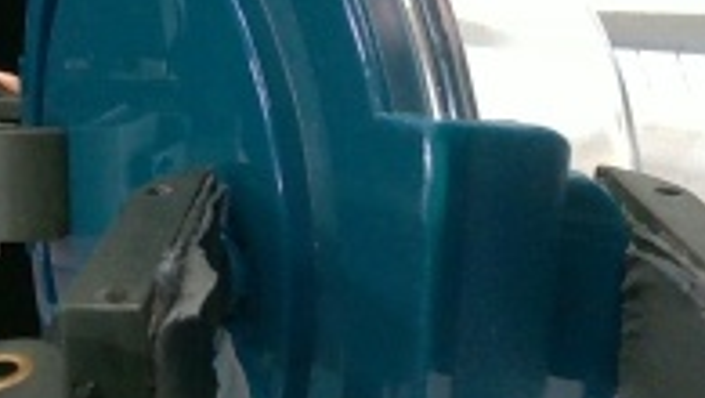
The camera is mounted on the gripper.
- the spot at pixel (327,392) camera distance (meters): 0.09
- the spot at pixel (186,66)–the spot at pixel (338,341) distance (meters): 0.05
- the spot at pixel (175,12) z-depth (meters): 0.12
